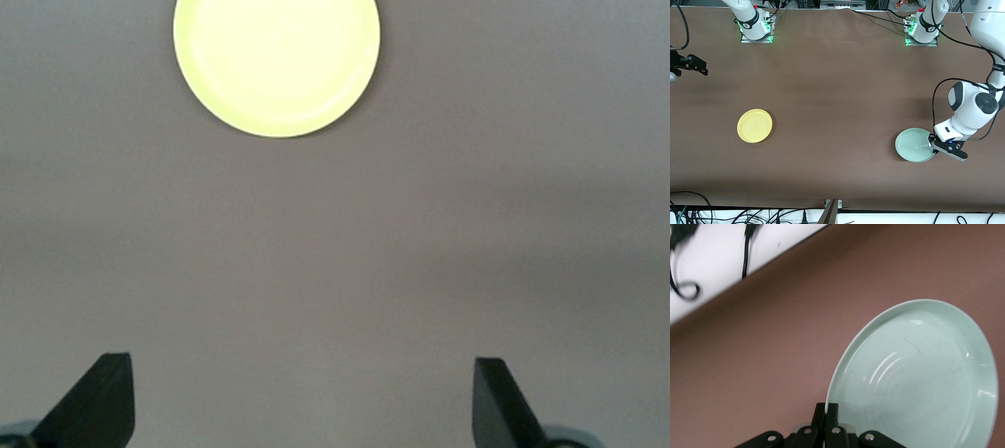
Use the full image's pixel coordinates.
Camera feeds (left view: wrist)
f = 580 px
Along the gripper's axis, how far is the yellow plate seen at (277, 30) ahead of the jaws? Measure in centimetres. 38.5 cm.
The yellow plate seen at (277, 30), relative to the gripper: left side or right side? Left.
